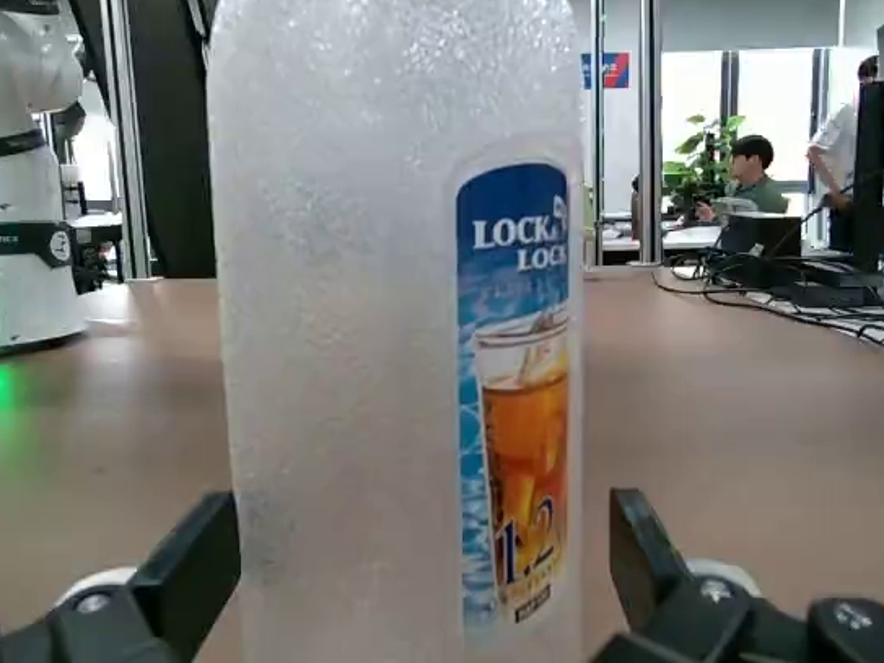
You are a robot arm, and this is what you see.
Move the jaws to point at the bottle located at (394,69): how far each way? Give it in mm.
Answer:
Left: 4 mm, then up: 96 mm.
The bottle is how far from the camera? Give it in mm.
Answer:
116 mm.
